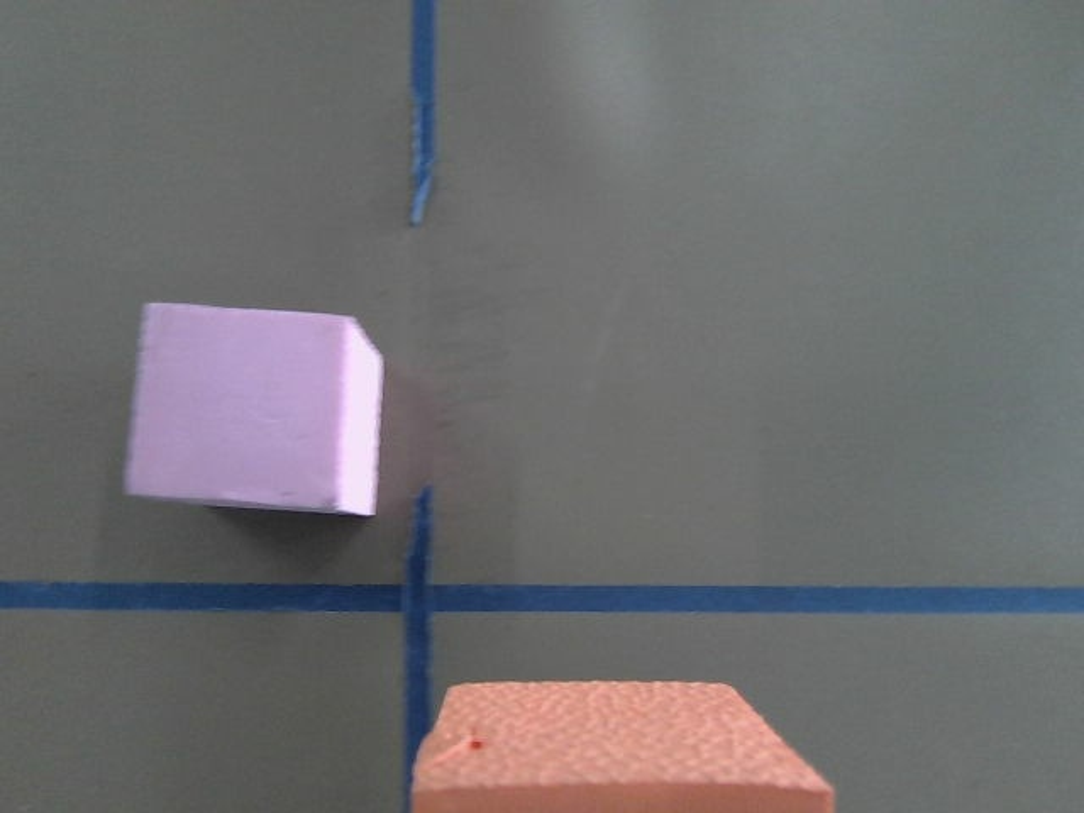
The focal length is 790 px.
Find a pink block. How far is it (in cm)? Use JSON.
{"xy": [258, 402], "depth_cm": 23.7}
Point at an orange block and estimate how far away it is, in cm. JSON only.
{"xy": [607, 746], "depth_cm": 10.4}
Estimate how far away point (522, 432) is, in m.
0.30
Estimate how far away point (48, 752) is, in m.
0.27
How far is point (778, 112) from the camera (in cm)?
33.0
